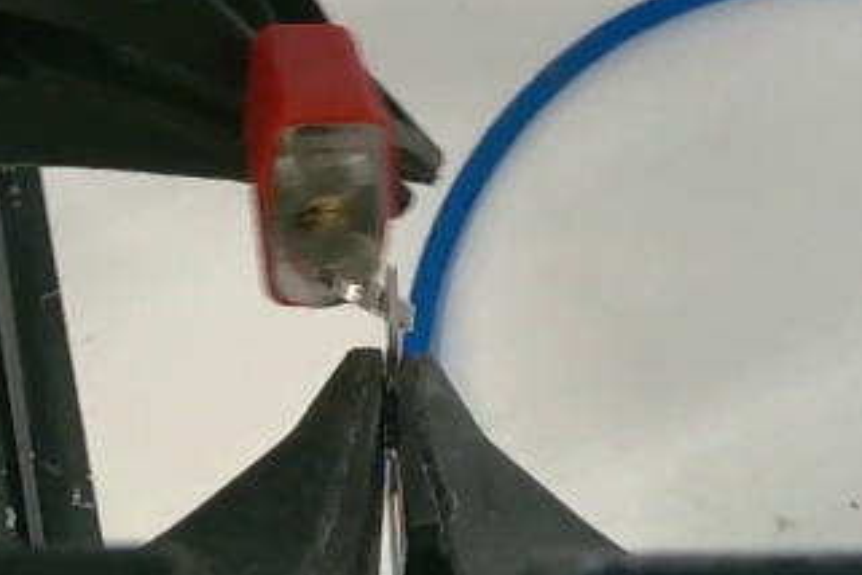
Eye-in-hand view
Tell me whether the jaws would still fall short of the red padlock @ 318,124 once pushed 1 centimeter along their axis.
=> yes
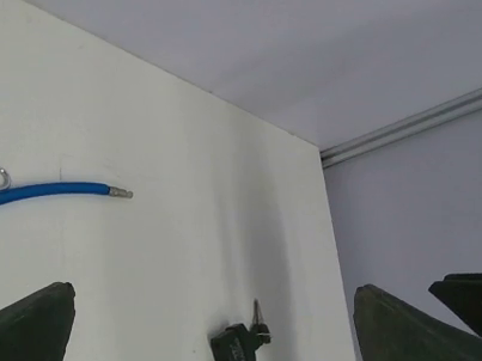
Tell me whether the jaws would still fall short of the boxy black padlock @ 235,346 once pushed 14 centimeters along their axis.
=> yes
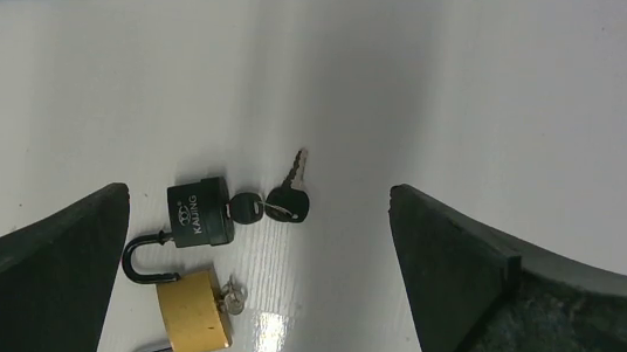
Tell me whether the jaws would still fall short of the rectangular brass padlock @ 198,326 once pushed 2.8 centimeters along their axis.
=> yes
